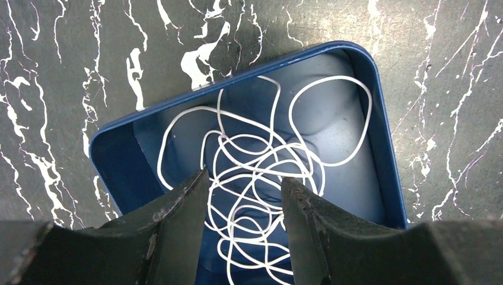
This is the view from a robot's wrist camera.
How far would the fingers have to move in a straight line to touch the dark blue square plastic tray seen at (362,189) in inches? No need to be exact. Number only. 5
